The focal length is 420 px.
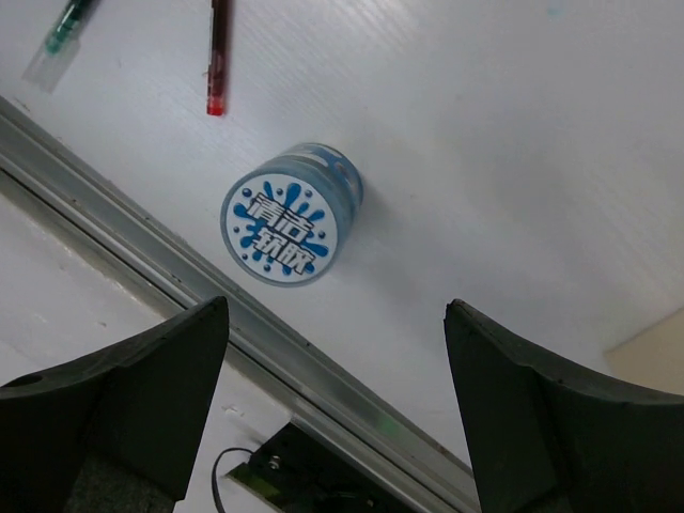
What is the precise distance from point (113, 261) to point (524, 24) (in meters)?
0.32

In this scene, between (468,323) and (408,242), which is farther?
(408,242)

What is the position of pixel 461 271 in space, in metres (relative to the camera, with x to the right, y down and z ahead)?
(0.073, 0.012, 0.278)

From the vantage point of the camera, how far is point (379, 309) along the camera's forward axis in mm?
300

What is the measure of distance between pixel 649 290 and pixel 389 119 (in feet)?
0.64

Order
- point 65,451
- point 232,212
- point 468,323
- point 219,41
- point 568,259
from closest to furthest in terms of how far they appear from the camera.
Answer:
point 65,451 → point 468,323 → point 232,212 → point 219,41 → point 568,259

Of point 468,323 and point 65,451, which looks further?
point 468,323

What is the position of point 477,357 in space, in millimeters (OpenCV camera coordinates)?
(33, 28, 111)

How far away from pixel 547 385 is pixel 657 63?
0.725 feet

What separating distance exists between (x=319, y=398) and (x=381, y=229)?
6.42 inches

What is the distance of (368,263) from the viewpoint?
28.7 centimetres

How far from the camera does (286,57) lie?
24.2 cm

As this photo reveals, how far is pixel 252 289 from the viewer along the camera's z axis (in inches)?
12.28

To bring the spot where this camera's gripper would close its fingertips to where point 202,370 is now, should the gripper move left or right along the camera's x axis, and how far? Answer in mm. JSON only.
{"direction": "left", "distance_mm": 39}

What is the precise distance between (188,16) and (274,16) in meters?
0.05

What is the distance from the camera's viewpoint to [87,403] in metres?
0.07

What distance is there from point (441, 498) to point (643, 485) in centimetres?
37.8

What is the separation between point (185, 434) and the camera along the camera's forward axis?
4.44 inches

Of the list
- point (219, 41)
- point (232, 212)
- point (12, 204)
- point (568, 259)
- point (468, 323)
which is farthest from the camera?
point (12, 204)

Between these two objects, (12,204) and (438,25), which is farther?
(12,204)

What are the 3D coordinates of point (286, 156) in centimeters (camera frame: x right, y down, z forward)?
(-3.4, -5.1, 22.2)

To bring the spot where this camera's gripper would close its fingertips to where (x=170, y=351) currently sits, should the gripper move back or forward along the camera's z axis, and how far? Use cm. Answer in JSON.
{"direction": "back", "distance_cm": 4.6}

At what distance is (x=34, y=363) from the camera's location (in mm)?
382

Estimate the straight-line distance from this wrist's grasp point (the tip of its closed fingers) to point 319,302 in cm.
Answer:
16.0

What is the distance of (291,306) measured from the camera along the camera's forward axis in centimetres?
31.3

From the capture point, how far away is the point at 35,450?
0.197 feet

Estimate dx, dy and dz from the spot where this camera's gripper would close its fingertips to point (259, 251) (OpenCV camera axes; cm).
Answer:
(-4.2, -2.0, 6.8)
